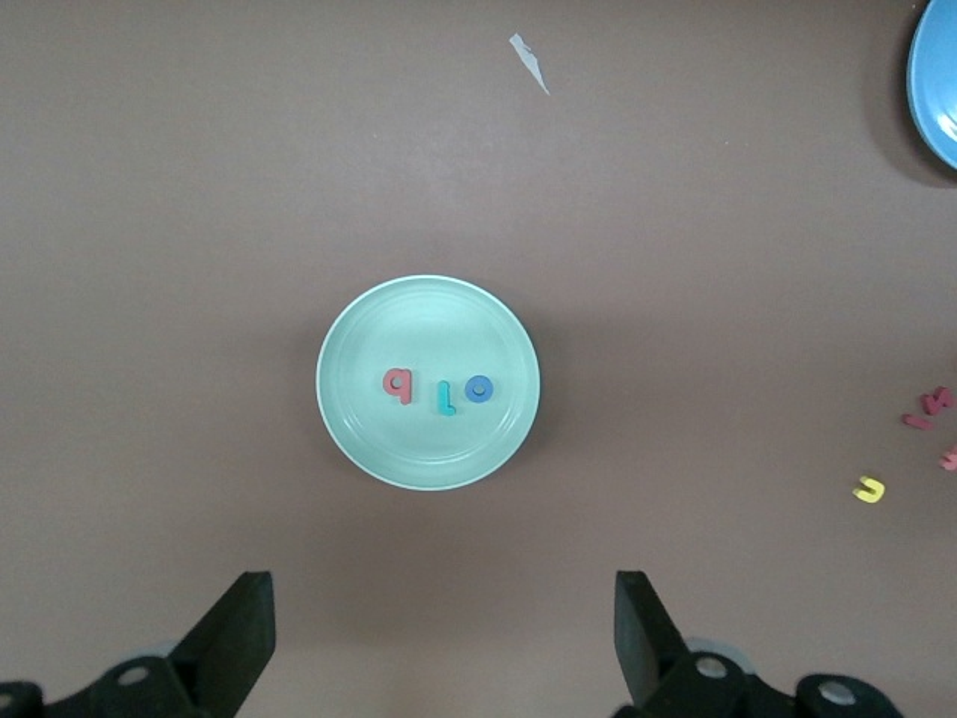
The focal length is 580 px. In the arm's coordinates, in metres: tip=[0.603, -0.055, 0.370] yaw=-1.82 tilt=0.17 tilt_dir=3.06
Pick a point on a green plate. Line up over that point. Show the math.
Green plate: at (440, 329)
Where the gripper would land: (458, 330)
Gap right in the picture ≈ -0.017 m
Gap up in the picture ≈ 0.001 m
Picture right, in the arm's axes = (cos(yaw), sin(yaw)) = (cos(-1.82), sin(-1.82)) = (-0.247, -0.969)
Picture up, in the arm's axes = (-sin(yaw), cos(yaw)) = (0.969, -0.247)
Move = gap right * picture right + gap up * picture up = -0.017 * (-0.247, -0.969) + 0.001 * (0.969, -0.247) = (0.005, 0.016) m
New position = tip + move = (0.603, -0.055) + (0.005, 0.016) = (0.608, -0.039) m
Distance to move = sqrt(0.005^2 + 0.016^2) = 0.017 m
Lined up before moving (within 0.02 m)? 0.017 < 0.02, so yes
